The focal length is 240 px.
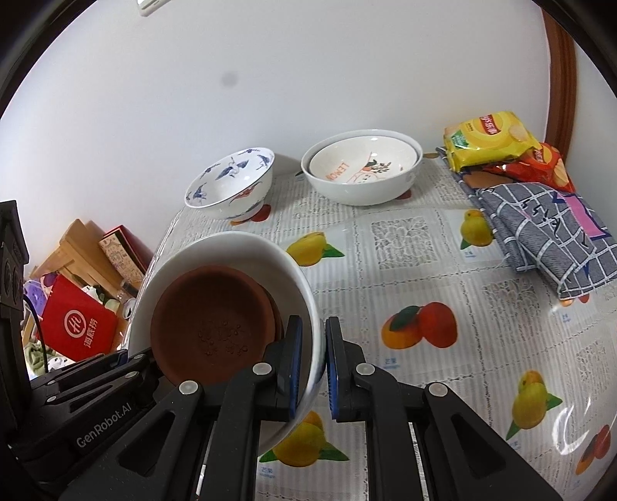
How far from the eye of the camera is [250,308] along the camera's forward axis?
0.413 feet

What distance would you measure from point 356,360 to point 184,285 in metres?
0.101

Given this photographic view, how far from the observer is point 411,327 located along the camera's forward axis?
0.231 metres

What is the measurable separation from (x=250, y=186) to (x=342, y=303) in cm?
21.7

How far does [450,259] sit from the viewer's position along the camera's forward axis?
0.266m

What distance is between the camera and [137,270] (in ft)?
2.164

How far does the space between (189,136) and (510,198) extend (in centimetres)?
60.8

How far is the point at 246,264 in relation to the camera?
0.138 meters

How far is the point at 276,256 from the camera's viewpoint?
0.396 ft

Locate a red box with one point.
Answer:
(80,324)

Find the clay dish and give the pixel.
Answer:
[211,324]

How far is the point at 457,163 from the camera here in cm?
33.6

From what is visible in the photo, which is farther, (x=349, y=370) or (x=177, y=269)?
(x=177, y=269)

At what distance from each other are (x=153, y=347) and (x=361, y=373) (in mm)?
108

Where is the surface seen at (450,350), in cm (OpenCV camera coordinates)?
(14.1, 9.0, 20.4)

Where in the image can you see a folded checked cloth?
[547, 235]

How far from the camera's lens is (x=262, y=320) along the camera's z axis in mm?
118

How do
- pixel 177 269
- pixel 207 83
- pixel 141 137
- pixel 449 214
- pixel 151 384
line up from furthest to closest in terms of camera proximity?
pixel 141 137, pixel 207 83, pixel 449 214, pixel 177 269, pixel 151 384

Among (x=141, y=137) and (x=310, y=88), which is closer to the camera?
(x=310, y=88)

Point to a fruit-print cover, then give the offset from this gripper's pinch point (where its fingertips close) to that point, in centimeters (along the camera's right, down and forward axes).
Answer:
(424,270), offset (13.4, -2.7, 13.9)

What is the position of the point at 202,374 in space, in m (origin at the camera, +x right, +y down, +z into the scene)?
(-0.061, 0.062, 0.110)
